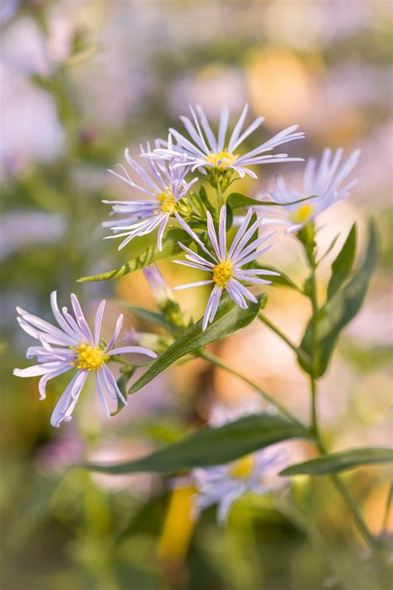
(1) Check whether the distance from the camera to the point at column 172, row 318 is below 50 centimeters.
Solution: Yes
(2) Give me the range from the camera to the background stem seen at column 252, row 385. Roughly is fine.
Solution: 23 centimeters
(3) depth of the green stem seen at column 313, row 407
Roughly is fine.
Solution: 23 centimeters
